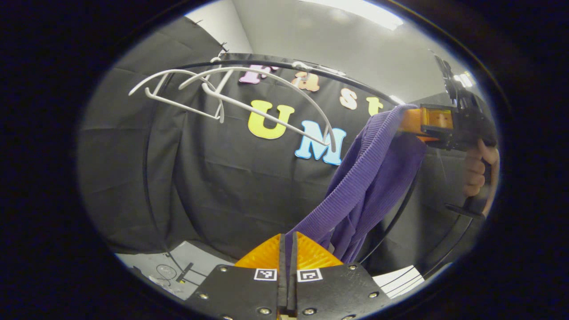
Operator: Camera-to-point at (348, 207) range? Answer in m.
Robot: 0.114 m
Operator: Give me the depth of the point at (285, 171). Answer in m.
Robot: 0.944 m
Operator: Work out how far the point at (241, 57) is from the camera's viewpoint. Answer in m.
Robot: 0.932 m
Operator: How far off is the point at (194, 122) from whoever took this picture? Answer in m.
Robot: 0.836 m
Operator: Farther one, the point at (340, 154) or the point at (330, 264)?
Robot: The point at (340, 154)
